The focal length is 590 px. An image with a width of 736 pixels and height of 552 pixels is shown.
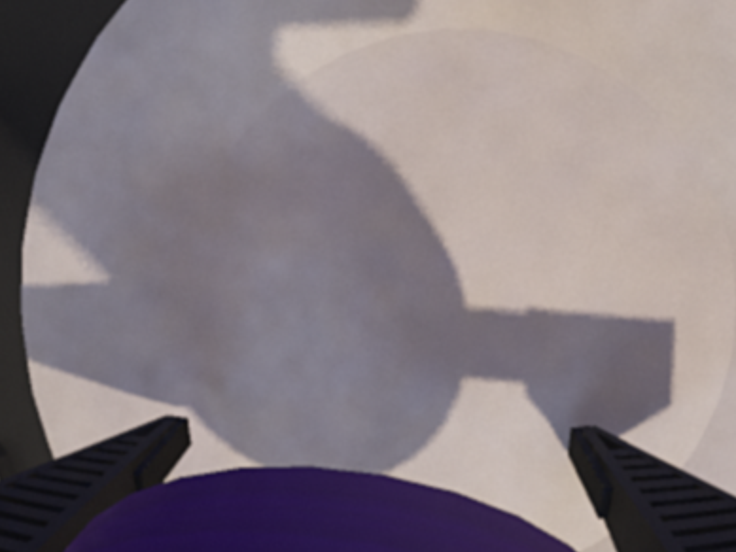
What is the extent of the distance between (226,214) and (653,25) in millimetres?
128

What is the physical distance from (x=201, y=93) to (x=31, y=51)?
90 millimetres

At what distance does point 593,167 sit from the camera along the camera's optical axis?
141 millimetres

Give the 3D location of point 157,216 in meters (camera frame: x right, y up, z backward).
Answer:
(-0.062, 0.018, -0.165)

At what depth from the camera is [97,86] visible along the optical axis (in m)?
0.160

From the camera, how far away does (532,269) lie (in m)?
0.145

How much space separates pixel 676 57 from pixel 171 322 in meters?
0.160

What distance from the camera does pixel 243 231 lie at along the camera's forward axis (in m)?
0.163

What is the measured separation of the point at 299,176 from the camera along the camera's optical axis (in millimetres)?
159

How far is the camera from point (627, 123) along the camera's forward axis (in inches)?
5.46

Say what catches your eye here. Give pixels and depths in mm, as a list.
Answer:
- plate (481, 199): 148 mm

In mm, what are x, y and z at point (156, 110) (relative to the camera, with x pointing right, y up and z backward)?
(-63, 48, -161)

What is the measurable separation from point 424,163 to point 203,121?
6.5 cm

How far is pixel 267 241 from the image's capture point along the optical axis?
0.161 meters

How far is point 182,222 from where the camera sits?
0.166 m
